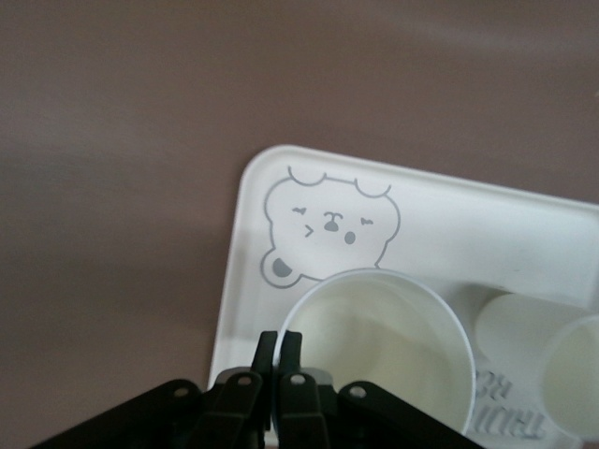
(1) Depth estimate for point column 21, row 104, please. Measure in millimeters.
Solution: Roughly 244 millimeters.
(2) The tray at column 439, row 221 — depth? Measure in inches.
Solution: Roughly 10.9 inches.
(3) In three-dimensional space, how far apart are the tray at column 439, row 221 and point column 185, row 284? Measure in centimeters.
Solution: Roughly 19.6 centimeters.
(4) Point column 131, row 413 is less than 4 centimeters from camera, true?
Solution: No.
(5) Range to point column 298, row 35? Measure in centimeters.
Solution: Roughly 25.6 centimeters.
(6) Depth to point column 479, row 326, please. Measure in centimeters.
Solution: Roughly 28.5 centimeters.
